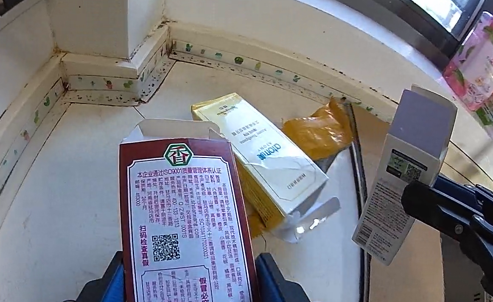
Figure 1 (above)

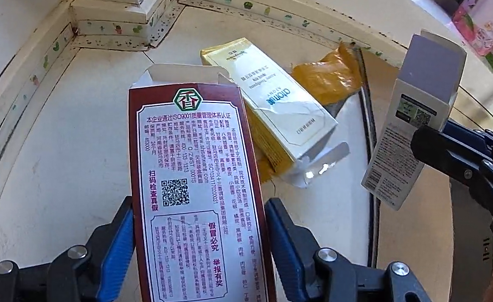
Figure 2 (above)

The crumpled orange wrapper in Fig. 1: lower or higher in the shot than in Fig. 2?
Lower
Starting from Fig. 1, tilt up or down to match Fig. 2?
Down
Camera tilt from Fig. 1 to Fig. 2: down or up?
Down
